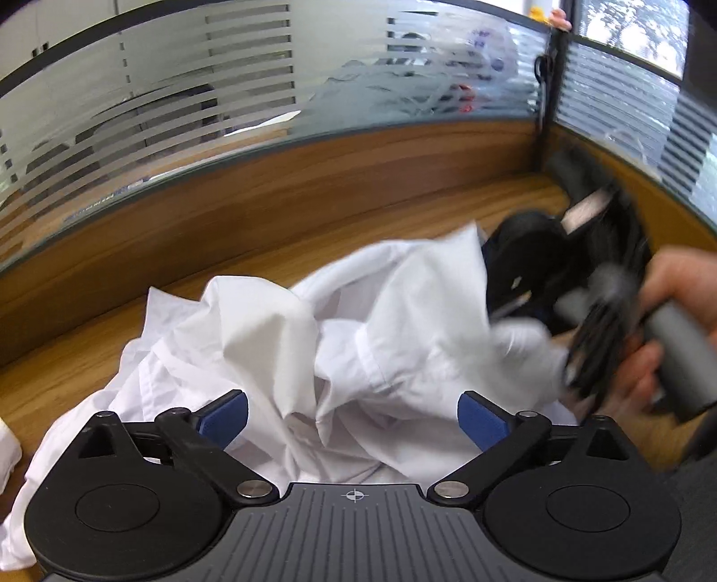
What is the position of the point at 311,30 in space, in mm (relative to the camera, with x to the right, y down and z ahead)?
(-55, -306, 276)

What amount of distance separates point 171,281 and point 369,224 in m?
0.275

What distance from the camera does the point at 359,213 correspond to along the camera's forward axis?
0.458 metres

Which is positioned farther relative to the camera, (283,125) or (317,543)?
(283,125)

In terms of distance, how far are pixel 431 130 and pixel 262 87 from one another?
243 millimetres

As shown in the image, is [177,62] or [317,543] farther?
[177,62]

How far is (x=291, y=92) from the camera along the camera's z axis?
1.057 ft

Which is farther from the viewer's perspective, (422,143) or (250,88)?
(422,143)

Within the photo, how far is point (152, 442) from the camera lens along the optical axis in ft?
0.239

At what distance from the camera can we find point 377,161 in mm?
419

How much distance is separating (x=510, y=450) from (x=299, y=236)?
402 millimetres

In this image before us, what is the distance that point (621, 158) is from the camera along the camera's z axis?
41.7 cm

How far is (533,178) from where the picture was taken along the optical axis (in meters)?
0.585

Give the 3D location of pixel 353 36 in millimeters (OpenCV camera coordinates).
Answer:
(-9, -316, 299)

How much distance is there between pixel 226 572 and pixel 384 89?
459 millimetres

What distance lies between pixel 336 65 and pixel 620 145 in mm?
496

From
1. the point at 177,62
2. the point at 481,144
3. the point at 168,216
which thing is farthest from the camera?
the point at 481,144

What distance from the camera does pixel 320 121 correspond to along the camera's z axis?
36.1 cm

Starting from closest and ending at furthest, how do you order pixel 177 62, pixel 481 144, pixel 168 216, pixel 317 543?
pixel 317 543 < pixel 177 62 < pixel 168 216 < pixel 481 144

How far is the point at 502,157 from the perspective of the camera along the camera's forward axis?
20.72 inches

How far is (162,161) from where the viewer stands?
0.304 metres

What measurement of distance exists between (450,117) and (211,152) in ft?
1.104

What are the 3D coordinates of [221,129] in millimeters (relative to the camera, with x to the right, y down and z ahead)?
(-155, -198, 314)
